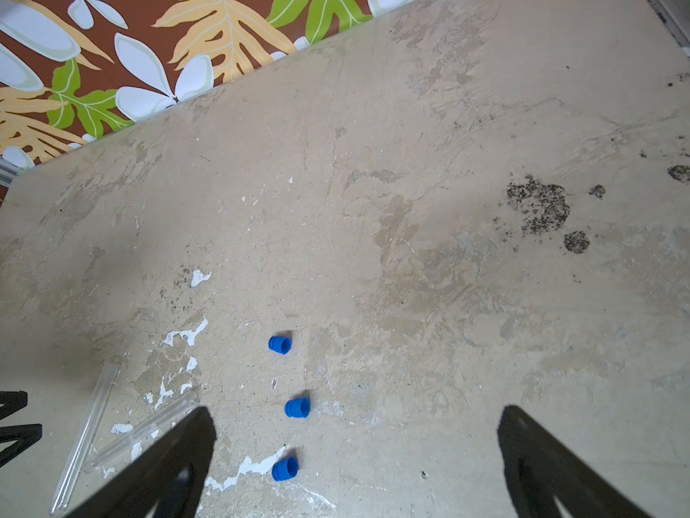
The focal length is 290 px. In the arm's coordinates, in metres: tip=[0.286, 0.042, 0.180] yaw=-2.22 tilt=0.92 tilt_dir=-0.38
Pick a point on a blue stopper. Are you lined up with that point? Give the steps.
Blue stopper: pixel (285, 468)
Where the gripper would land if lowered vertically: (422, 406)
Gap right in the picture ~ -0.116 m
Gap up in the picture ~ -0.047 m
Picture right, in the arm's axes = (cos(yaw), sin(yaw)) = (cos(-2.22), sin(-2.22)) = (-0.605, -0.797)
Picture up, in the arm's axes = (-sin(yaw), cos(yaw)) = (0.797, -0.605)
Move = gap right * picture right + gap up * picture up = -0.116 * (-0.605, -0.797) + (-0.047) * (0.797, -0.605) = (0.033, 0.121) m
Target = tip + move = (0.286, 0.042) + (0.033, 0.121) = (0.319, 0.163) m
Length of the move = sqrt(0.033**2 + 0.121**2) = 0.125 m
Lined up (within 0.02 m)? 0.125 >= 0.02, so no
